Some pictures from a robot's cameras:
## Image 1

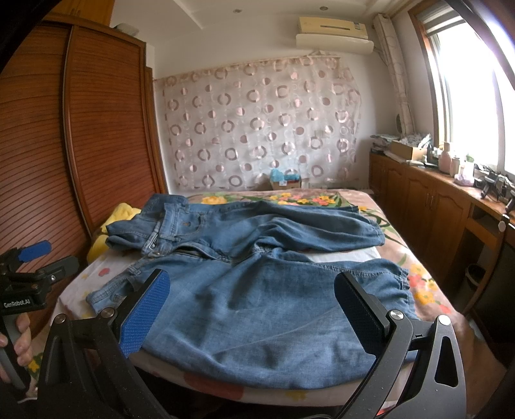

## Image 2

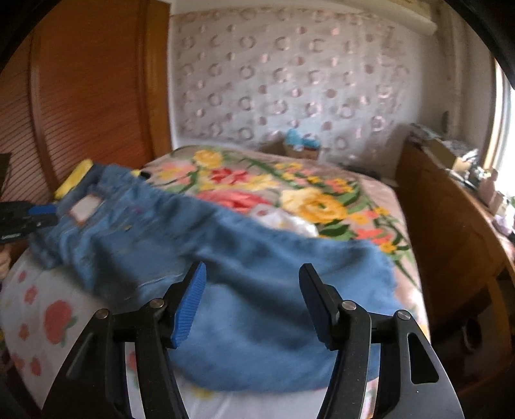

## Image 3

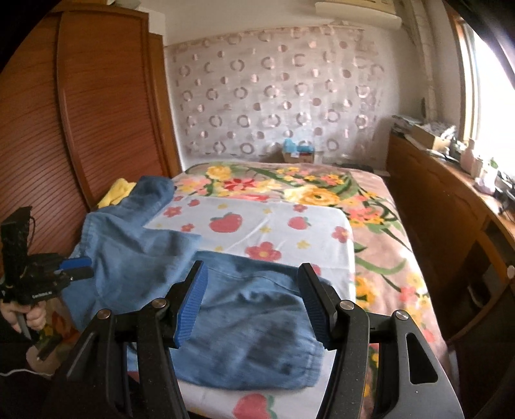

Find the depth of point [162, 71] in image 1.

approx. 181.2 cm

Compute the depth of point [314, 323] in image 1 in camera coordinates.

approx. 21.3 cm

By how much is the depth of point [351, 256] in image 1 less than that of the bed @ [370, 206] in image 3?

58.6 cm

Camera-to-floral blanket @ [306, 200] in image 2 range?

approx. 90.3 cm

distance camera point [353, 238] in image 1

approx. 38.1 cm

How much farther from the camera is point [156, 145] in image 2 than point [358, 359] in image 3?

118.6 cm

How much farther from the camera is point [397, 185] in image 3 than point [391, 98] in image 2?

33.2 cm

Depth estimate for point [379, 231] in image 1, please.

approx. 39.6 cm

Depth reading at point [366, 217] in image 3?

approx. 85.8 cm

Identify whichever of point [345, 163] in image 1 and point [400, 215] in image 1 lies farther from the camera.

point [345, 163] in image 1

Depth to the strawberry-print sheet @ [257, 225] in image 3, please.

approx. 45.7 cm

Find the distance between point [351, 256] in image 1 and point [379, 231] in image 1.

approx. 12.3 cm

